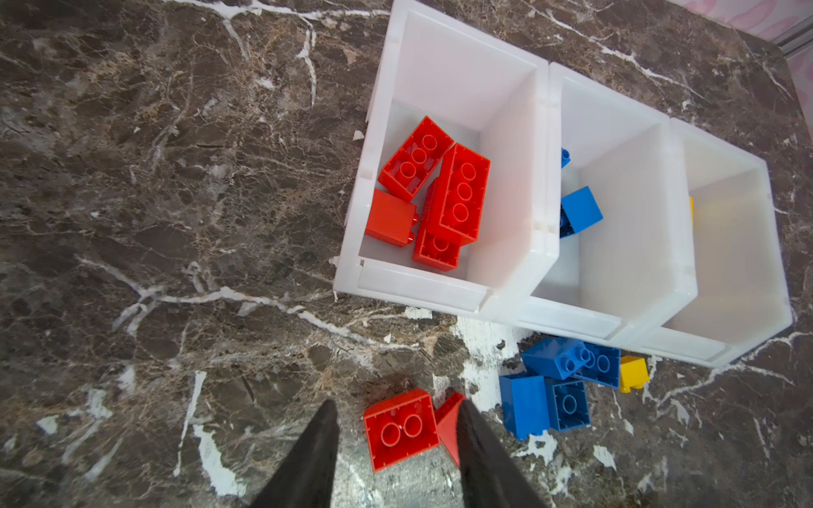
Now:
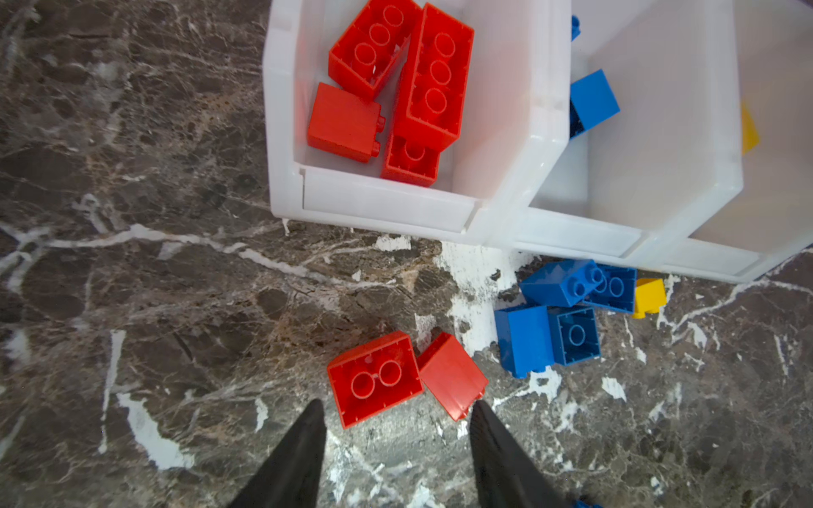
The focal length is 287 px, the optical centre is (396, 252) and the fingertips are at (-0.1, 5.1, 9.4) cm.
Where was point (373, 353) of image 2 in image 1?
[401, 407]
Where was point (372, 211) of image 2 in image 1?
[407, 292]
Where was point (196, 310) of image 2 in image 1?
[261, 359]
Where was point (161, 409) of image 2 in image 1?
[225, 441]
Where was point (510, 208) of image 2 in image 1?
[515, 296]
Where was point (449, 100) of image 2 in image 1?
[470, 212]
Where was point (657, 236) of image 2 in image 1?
[634, 325]
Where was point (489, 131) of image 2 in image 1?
[499, 235]
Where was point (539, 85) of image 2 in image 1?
[537, 213]
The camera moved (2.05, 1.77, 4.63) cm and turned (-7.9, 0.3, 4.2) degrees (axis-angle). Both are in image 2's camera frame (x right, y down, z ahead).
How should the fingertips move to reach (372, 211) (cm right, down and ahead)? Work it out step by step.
In image 1: (407, 292)
Lens distortion: small, but non-square pixels can throw off triangulation
Depth ~ 15.0 cm
Right of the camera = (x - centre x) * depth / focal length = (372 - 396) * 15.0 / 287 = -1.3 cm
Down from the camera = (y - centre y) * depth / focal length = (211 - 252) * 15.0 / 287 = -2.1 cm
From the fingertips = (right, down, depth) - fingertips = (-1.3, -2.1, 15.0) - (-0.1, 5.1, 9.4) = (-1.2, -7.2, 5.6) cm
Between the fingers? no
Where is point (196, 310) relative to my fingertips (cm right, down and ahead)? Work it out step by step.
In image 1: (261, 359)
Lens distortion: small
Corrected for the turn = (261, 359) rotated by (7.9, -0.3, -4.2) degrees = (271, 325)
Shift in x = 271 - 196 = 75 px
Pixels from centre = 271 - 396 = -125 px
Depth = (focal length * move right - pixels from centre * move ahead) / shift = (287 * 2.05 - (-125) * 4.63) / 75 = (588.35 - (-578.75)) / 75 = 1167.1 / 75 = 15.6 cm
Right of the camera ~ -10.9 cm
Down from the camera ~ 2.9 cm
From the fingertips = (right, down, depth) - fingertips = (-10.9, 2.9, 15.6) - (-0.1, 5.1, 9.4) = (-10.8, -2.2, 6.2) cm
Between the fingers? no
